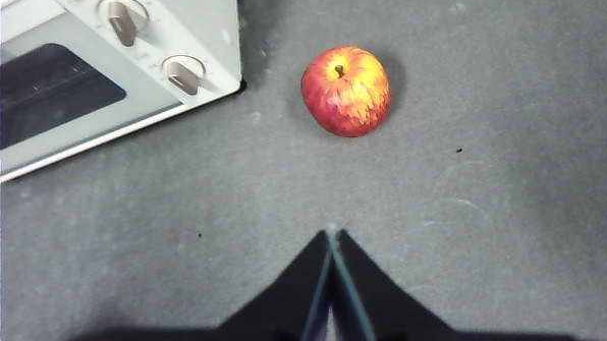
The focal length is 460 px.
1. How far left or right of the fingertips is the apple? I need it in centimetres.
0.9 to the right
2. Would a 50 centimetres advance of the TCP along its approach vector fall short of the apple?
Nope
